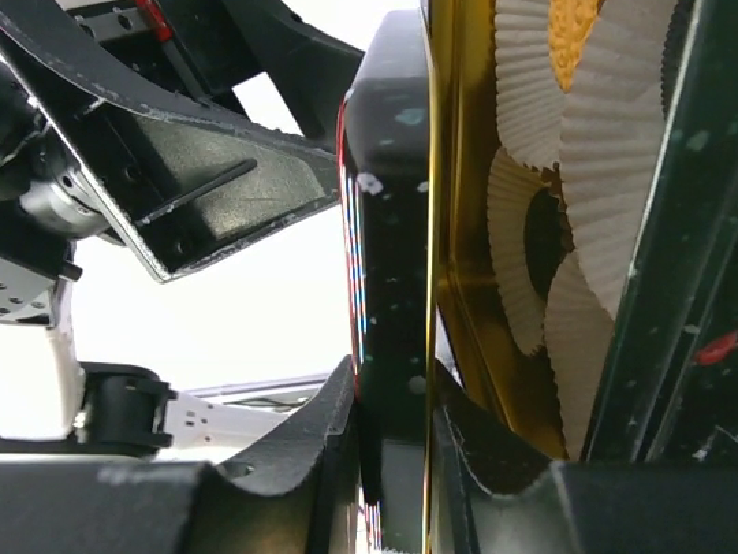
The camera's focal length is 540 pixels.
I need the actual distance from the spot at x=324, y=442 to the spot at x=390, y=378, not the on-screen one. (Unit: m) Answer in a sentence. The distance separating the spot at x=324, y=442 and the spot at x=390, y=378 is roughly 0.021 m.
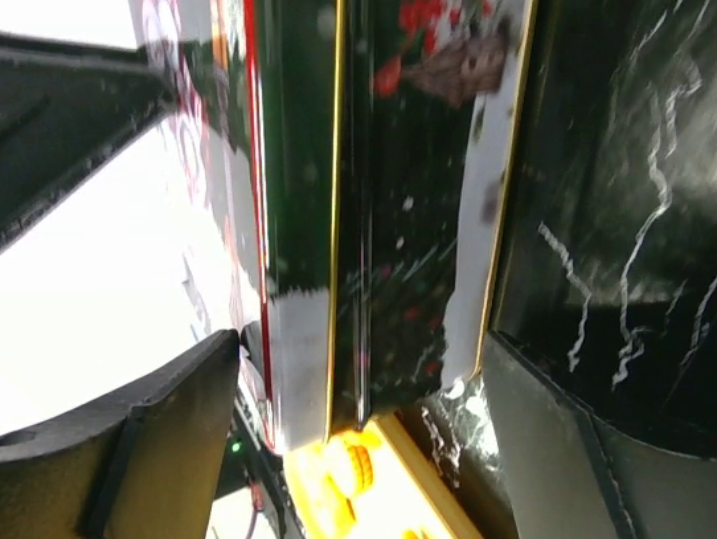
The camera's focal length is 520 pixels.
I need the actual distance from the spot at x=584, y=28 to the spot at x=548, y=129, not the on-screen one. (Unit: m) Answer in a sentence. The distance separating the spot at x=584, y=28 and the spot at x=548, y=129 is roughly 0.022 m.
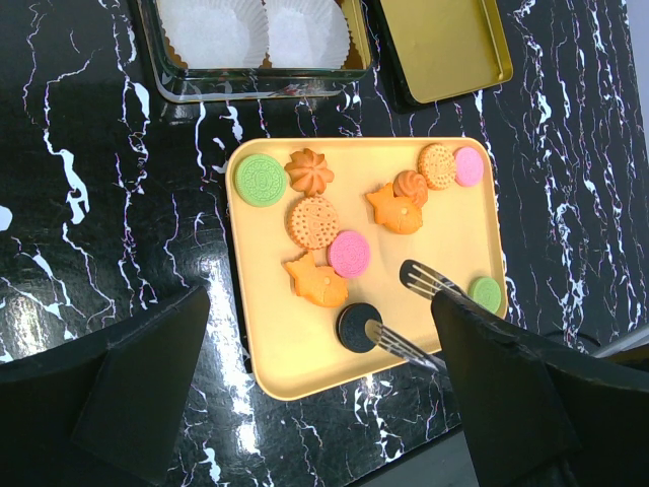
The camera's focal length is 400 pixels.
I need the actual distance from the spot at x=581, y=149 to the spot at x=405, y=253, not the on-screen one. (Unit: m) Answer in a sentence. The distance separating the spot at x=581, y=149 and the spot at x=405, y=253 is roughly 0.359 m.
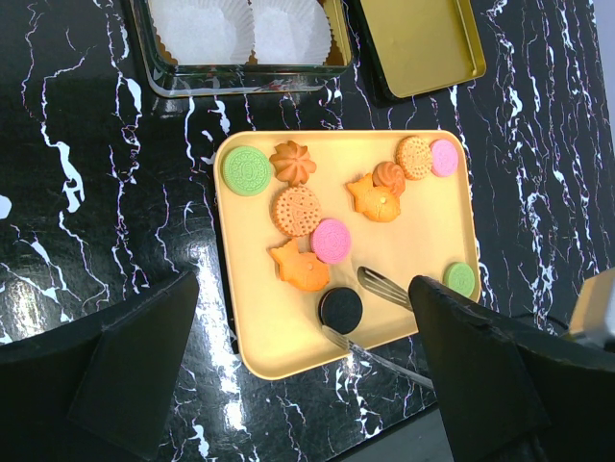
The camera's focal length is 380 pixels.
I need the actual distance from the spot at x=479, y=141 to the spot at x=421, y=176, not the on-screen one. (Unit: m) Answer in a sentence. The distance separating the spot at x=479, y=141 and the spot at x=421, y=176 is roughly 0.133 m.
